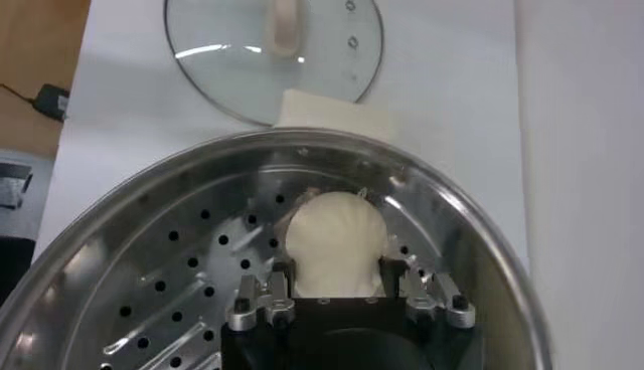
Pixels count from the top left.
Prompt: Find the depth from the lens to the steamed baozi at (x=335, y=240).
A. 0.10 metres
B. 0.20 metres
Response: B

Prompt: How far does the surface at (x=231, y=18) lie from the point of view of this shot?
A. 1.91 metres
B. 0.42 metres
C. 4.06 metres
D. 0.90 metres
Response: B

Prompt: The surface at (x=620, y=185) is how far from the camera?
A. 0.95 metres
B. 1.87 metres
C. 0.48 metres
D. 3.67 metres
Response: C

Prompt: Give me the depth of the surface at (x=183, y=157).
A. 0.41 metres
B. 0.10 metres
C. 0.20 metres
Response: C

